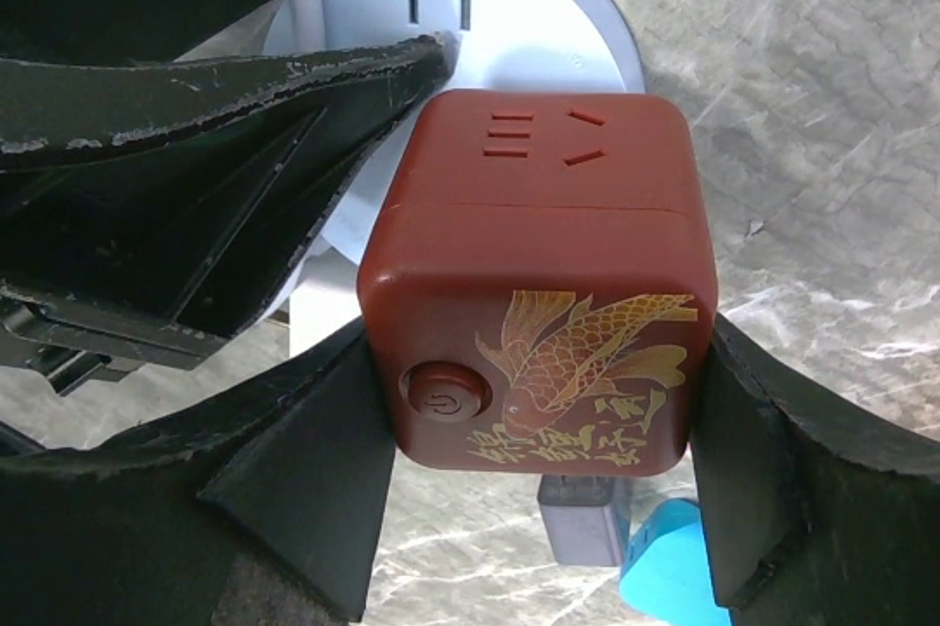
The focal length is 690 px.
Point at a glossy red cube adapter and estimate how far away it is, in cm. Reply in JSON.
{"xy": [538, 276], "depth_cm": 10.2}
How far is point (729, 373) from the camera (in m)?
0.101
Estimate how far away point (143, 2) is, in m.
0.153
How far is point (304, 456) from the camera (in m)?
0.091
